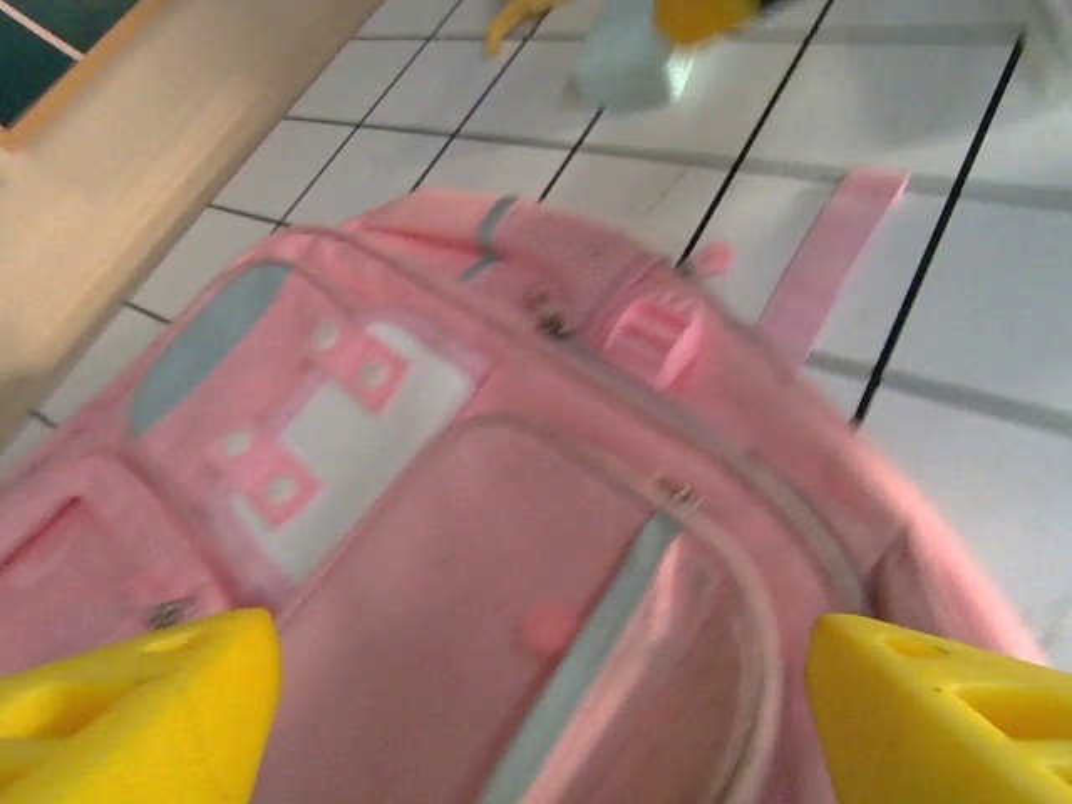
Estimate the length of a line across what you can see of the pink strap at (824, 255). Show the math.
Real size ≈ 2.5 cm
Endpoints: (802, 243), (850, 270)
Size in pixels = √((850 − 802)² + (270 − 243)²) = 55 px
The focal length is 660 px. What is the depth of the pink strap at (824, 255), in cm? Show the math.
Distance = focal length × real size / size in pixels = 660 × 2.5 / 55 = 30.0 cm
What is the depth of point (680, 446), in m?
0.215
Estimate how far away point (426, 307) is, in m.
0.292
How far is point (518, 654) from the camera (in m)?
0.186
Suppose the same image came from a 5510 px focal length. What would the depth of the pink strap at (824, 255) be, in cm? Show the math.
Distance = focal length × real size / size in pixels = 5510 × 2.5 / 55 = 250.5 cm
